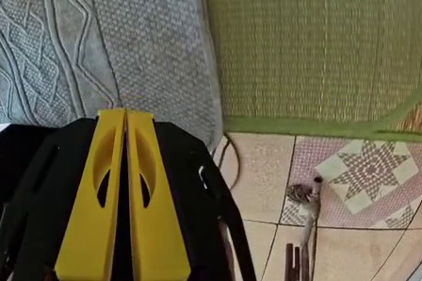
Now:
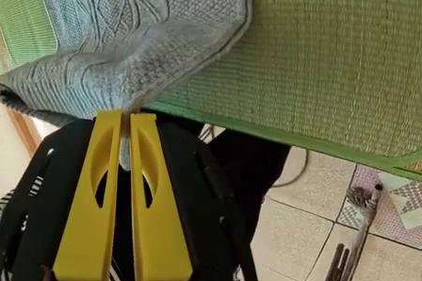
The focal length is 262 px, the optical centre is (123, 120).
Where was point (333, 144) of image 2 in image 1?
[305, 120]
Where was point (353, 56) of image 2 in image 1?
[318, 13]
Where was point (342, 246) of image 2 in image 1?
[291, 245]
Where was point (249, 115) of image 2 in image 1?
[202, 101]
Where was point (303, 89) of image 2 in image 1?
[264, 61]
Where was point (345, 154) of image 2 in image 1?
[318, 129]
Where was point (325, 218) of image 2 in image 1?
[267, 222]
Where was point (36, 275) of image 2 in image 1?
on the gripper
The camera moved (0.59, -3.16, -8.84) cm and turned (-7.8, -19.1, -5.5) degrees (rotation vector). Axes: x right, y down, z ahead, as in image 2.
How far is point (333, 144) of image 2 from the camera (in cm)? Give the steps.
In image 1: (305, 120)
Lens distortion: too large to triangulate
Estimated depth ≈ 24.3 cm
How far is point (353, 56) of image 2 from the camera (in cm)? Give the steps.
In image 1: (318, 13)
Lens distortion: too large to triangulate
Estimated depth ≈ 19.0 cm
